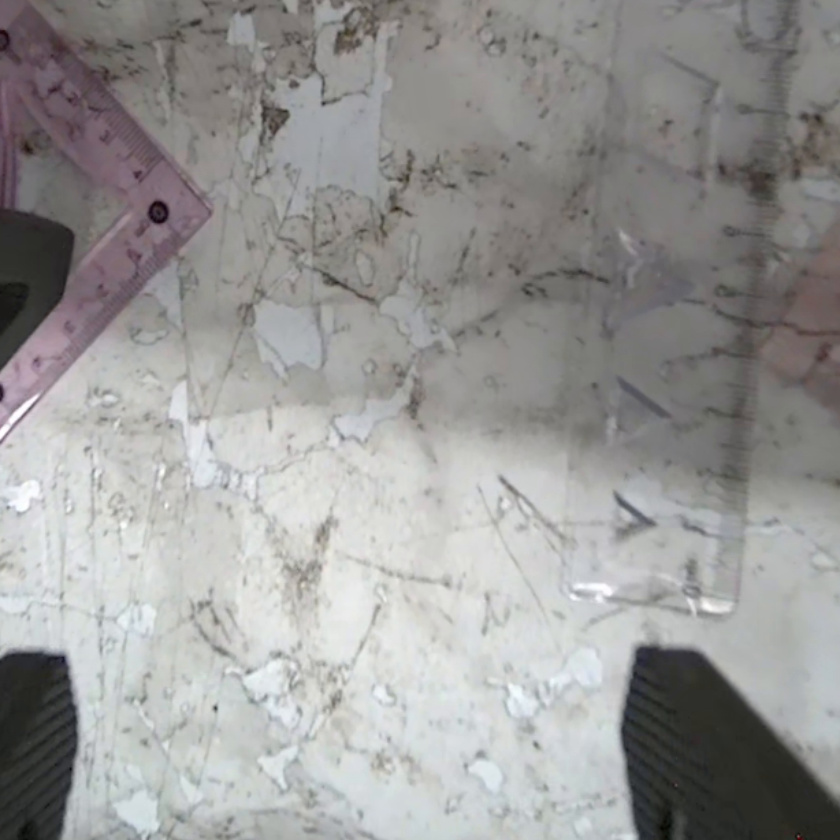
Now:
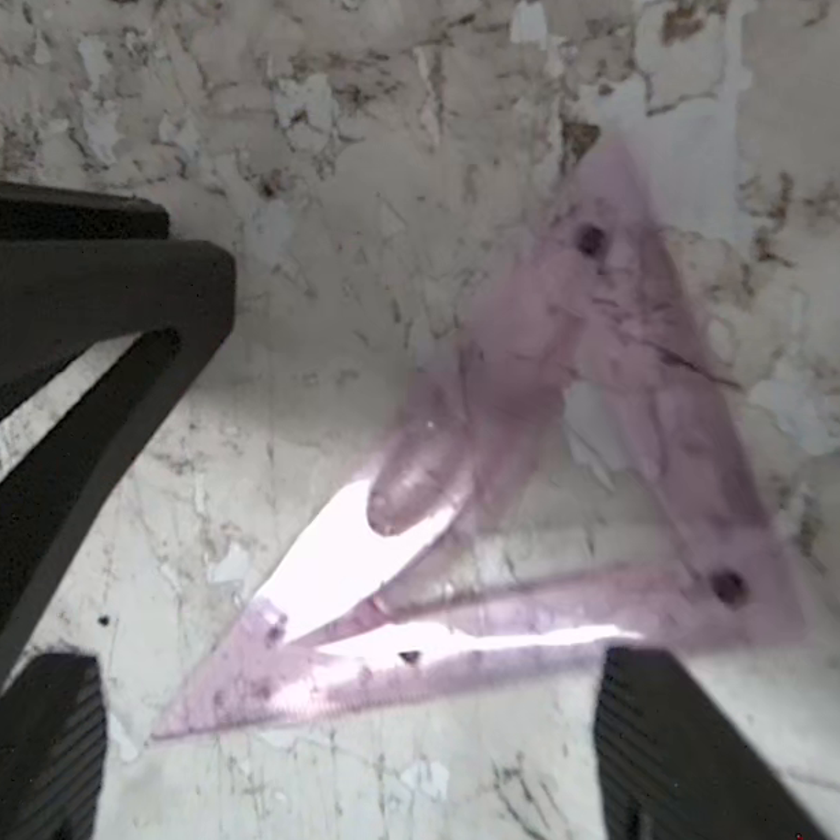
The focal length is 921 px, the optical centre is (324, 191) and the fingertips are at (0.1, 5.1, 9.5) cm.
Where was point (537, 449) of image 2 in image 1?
[234, 352]
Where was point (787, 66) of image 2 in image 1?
[413, 76]
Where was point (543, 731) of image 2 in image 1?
[229, 568]
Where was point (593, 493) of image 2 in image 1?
[272, 383]
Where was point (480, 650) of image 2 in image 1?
[185, 510]
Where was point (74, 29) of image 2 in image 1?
out of view
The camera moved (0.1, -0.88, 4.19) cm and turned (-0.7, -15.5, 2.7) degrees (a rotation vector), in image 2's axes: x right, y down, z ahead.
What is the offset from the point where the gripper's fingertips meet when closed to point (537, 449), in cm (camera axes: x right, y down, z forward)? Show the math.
Match in image 1: (234, 352)
Lens distortion: small
Corrected for the turn = (234, 352) rotated by (0.7, 15.5, -2.7) degrees = (492, 340)
Shift in y = 340 - 449 = -109 px
Pixels from centre = 340 - 191 = 149 px
Depth = (focal length * move down - pixels from centre * move ahead) / shift = (921 * (-0.88) - 149 * 4.19) / (-109) = (-810.48 - 624.31) / (-109) = -1434.79 / (-109) = 13.2 cm
Right of the camera ~ 3.0 cm
Down from the camera ~ 3.4 cm
From the fingertips = (right, down, depth) - fingertips = (3.0, 3.4, 13.2) - (0.1, 5.1, 9.5) = (2.9, -1.7, 3.7) cm
Between the fingers? no
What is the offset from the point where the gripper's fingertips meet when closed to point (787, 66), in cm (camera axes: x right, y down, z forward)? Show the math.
Match in image 1: (413, 76)
Lens distortion: small
Corrected for the turn = (413, 76) rotated by (0.7, 15.5, -2.7) degrees = (672, 46)
Shift in x = 672 - 787 = -115 px
Pixels from centre = 672 - 324 = 348 px
Depth = (focal length * move right - pixels from centre * move ahead) / shift = (921 * 0.1 - 348 * 4.19) / (-115) = (92.1 - 1458.12) / (-115) = -1366.02 / (-115) = 11.9 cm
Right of the camera = (x - centre x) * depth / focal length = (787 - 324) * 11.9 / 921 = 6.0 cm
Down from the camera = (y - centre y) * depth / focal length = (66 - 191) * 11.9 / 921 = -1.6 cm
From the fingertips = (right, down, depth) - fingertips = (6.0, -1.6, 11.9) - (0.1, 5.1, 9.5) = (5.9, -6.7, 2.4) cm
Between the fingers? no
